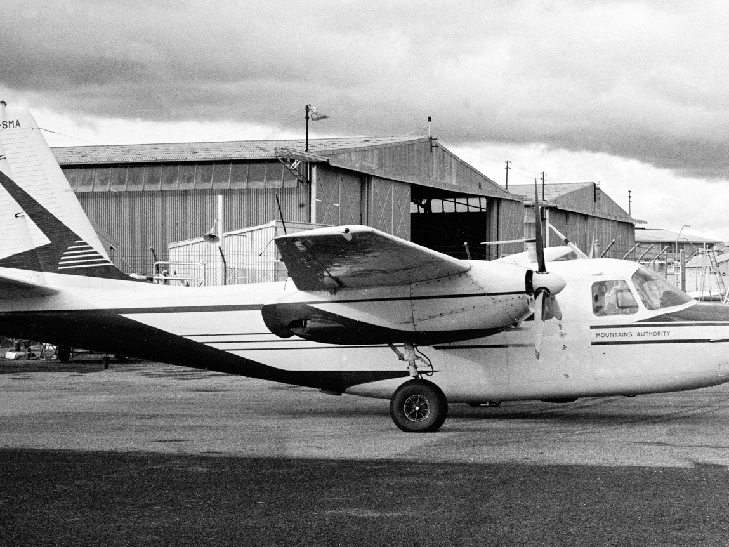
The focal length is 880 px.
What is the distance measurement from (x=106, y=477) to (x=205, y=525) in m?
2.46

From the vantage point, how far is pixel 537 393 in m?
13.5

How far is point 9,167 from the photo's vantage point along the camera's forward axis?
583 inches

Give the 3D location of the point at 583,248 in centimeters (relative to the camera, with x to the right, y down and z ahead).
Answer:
(1658, -189, 6670)

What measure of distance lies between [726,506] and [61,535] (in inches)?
219

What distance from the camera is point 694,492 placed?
321 inches

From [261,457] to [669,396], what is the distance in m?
9.84

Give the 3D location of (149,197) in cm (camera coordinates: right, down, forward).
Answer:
(-1042, -370, 4270)

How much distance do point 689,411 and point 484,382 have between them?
149 inches

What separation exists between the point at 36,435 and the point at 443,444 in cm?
561

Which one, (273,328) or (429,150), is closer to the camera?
(273,328)

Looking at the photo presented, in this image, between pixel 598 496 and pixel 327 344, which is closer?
pixel 598 496

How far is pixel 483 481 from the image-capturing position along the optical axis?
28.9 feet

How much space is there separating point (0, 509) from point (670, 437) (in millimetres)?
8376

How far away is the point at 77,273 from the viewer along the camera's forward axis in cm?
1480

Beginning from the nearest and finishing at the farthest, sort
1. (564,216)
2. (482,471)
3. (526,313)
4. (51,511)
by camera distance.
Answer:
(51,511), (482,471), (526,313), (564,216)

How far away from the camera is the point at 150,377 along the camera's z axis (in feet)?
70.6

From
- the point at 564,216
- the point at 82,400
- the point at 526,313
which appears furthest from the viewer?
the point at 564,216

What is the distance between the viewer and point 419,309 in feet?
42.2

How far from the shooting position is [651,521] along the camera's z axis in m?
7.11

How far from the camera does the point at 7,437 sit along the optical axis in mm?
11910

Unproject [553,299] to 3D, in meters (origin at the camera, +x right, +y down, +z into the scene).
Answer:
(2.86, 0.39, 13.29)

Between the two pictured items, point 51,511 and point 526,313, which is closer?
point 51,511
